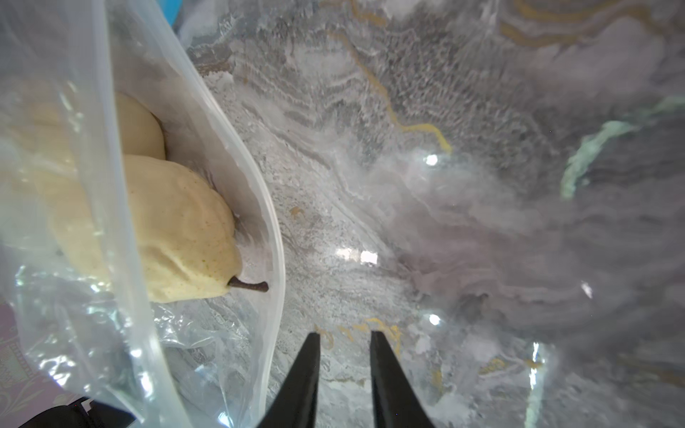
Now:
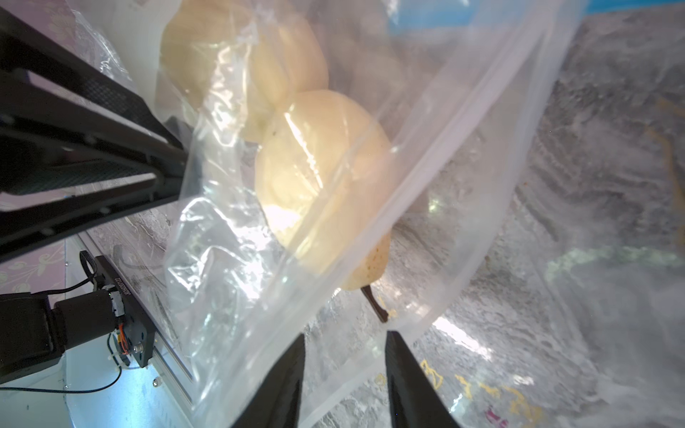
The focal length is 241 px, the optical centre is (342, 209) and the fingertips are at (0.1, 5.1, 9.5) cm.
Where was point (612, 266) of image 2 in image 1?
[369, 168]
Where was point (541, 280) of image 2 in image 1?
[338, 209]
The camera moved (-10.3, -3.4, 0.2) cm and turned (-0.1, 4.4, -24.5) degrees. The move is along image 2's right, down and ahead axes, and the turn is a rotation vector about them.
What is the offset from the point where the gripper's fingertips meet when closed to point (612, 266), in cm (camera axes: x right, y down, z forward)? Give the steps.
In image 1: (369, 168)
Lens distortion: small
With the camera's turn undone = (369, 168) rotated by (0.1, -4.4, 24.5) degrees = (365, 179)
Shift in x = 365 − 612 = -247 px
Pixels from centre = 365 − 342 = 23 px
Depth = (focal length × move right − pixels from centre × move ahead) / shift = (241 × (-10.3) − 23 × 0.2) / (-247) = (-2482.3 − 4.6) / (-247) = -2486.9 / (-247) = 10.1 cm
Right of the camera ≈ 11.3 cm
Down from the camera ≈ 2.2 cm
From the fingertips = (right, down, depth) − fingertips = (11.3, 2.2, 10.1) − (0.1, 5.1, 9.5) = (11.2, -2.9, 0.6) cm
Between the fingers? no
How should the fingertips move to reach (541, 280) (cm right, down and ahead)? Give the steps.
In image 1: (338, 209)
Lens distortion: small
With the camera's turn undone = (338, 209) rotated by (0.1, -4.4, 24.5) degrees = (320, 203)
Shift in x = 320 − 541 = -221 px
Pixels from centre = 320 − 342 = -22 px
Depth = (focal length × move right − pixels from centre × move ahead) / shift = (241 × (-10.3) − (-22) × 0.2) / (-221) = (-2482.3 − (-4.4)) / (-221) = -2477.9 / (-221) = 11.2 cm
Right of the camera ≈ 9.3 cm
Down from the camera ≈ 3.1 cm
From the fingertips = (right, down, depth) − fingertips = (9.3, 3.1, 11.2) − (0.1, 5.1, 9.5) = (9.2, -2.0, 1.7) cm
Between the fingers? no
